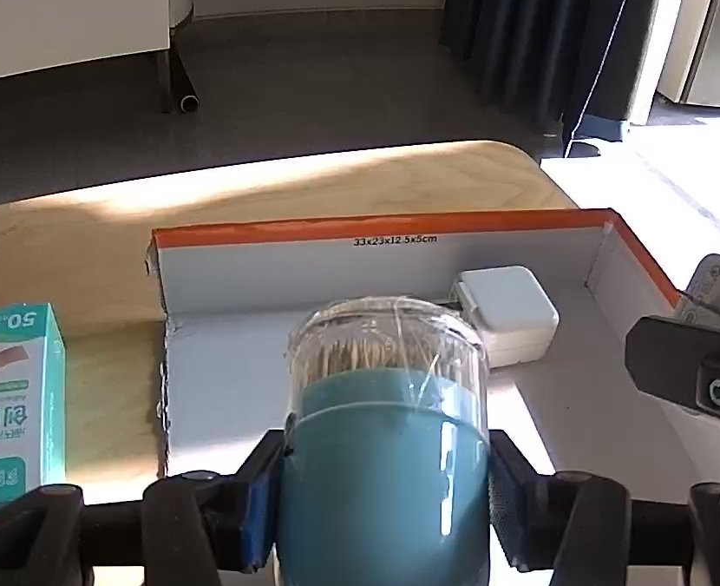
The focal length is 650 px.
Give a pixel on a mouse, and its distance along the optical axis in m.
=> There isn't a mouse in this view.
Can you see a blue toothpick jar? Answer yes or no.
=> yes
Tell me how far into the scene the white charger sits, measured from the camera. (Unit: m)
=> The camera is 0.245 meters from the white charger.
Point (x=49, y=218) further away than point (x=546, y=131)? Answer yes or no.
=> no
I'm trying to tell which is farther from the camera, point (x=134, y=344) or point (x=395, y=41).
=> Point (x=395, y=41) is the more distant one.
